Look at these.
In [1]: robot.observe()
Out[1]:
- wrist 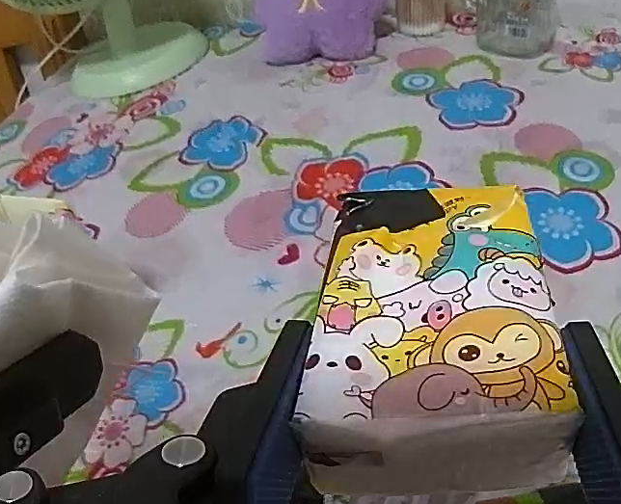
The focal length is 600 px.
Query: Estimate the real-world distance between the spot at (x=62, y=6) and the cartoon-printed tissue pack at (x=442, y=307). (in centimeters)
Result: 57.1 centimeters
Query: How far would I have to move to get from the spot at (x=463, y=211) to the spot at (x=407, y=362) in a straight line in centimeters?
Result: 4.7 centimeters
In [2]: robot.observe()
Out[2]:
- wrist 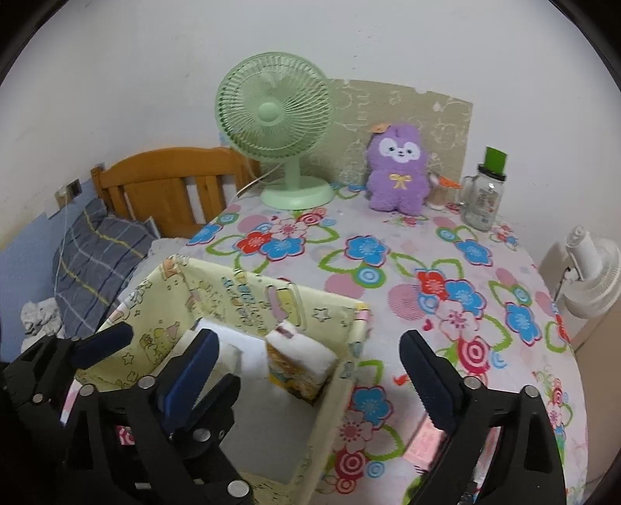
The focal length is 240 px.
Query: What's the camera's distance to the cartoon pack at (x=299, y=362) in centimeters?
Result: 14.9 centimeters
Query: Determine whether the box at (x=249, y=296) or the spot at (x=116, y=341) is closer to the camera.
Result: the spot at (x=116, y=341)
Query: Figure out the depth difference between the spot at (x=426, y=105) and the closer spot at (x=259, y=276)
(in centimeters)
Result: 23.5 centimeters
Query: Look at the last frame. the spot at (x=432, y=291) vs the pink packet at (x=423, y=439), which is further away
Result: the spot at (x=432, y=291)
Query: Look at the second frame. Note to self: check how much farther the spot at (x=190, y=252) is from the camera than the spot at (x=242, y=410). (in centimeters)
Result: 20.4 centimeters
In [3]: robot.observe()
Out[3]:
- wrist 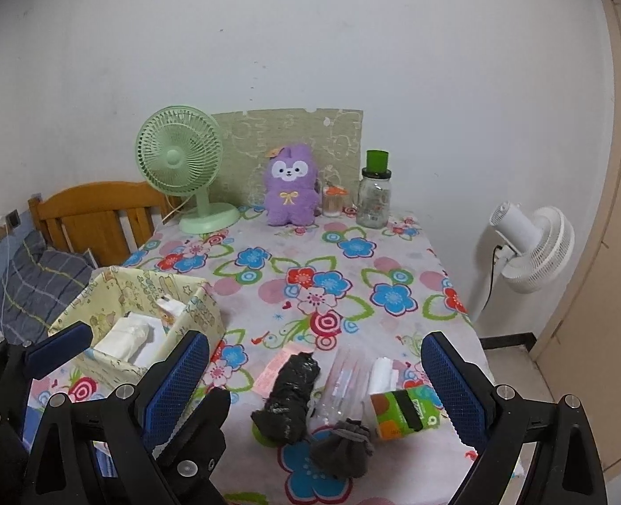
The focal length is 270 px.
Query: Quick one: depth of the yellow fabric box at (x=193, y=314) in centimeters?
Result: 28.3 centimeters
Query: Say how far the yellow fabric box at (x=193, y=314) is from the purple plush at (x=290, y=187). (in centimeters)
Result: 43.7 centimeters
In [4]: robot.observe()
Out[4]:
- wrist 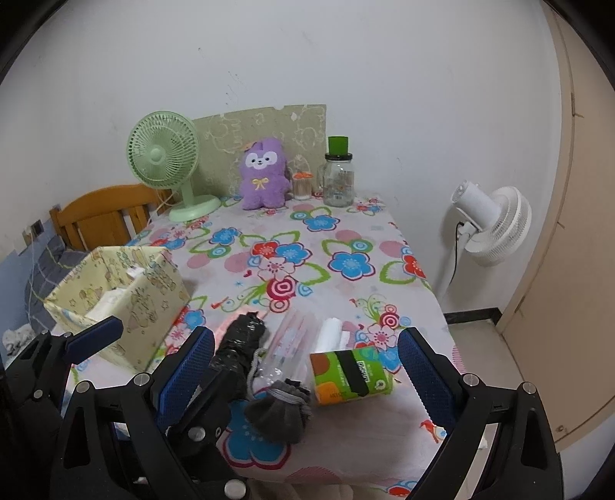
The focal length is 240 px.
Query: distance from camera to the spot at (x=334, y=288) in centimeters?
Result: 35.2 centimeters
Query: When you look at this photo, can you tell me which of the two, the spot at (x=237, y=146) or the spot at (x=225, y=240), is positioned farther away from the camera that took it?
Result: the spot at (x=237, y=146)
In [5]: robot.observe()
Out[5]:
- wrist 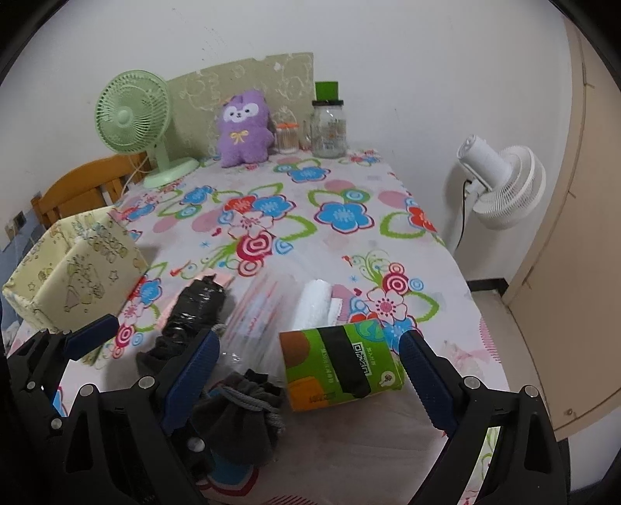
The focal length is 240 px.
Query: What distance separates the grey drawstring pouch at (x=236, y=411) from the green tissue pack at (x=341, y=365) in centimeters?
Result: 6.9 centimeters
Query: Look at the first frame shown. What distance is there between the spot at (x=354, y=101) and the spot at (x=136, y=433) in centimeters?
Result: 34.3 centimeters
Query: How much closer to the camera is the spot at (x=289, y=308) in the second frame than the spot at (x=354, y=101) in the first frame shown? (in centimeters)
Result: 32.6 centimeters
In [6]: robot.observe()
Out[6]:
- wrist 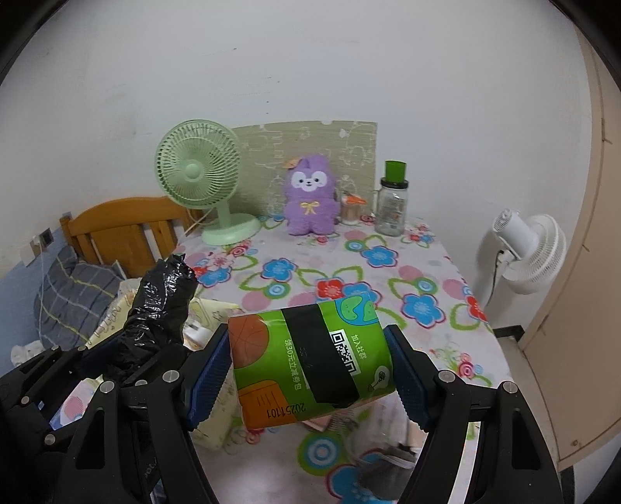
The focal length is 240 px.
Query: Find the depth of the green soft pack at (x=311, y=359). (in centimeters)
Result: 9.6 centimeters
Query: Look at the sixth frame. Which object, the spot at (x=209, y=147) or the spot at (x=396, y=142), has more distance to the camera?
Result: the spot at (x=396, y=142)
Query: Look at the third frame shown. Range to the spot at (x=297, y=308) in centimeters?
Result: 41.8 centimeters
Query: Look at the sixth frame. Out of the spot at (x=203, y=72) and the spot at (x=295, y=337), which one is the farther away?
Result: the spot at (x=203, y=72)
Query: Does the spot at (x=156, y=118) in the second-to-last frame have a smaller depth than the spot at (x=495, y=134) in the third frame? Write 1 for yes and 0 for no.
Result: 1
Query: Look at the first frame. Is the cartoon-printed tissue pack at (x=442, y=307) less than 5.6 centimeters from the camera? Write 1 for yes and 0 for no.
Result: 0
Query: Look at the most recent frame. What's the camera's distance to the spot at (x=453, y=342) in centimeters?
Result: 30.2 centimeters
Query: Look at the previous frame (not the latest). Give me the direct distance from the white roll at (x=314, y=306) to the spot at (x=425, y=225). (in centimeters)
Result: 21.1 centimeters
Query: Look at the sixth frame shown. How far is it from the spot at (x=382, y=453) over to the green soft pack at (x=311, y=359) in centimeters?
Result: 18.2 centimeters
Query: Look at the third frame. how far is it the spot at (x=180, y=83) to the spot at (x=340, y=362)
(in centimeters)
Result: 80.7 centimeters
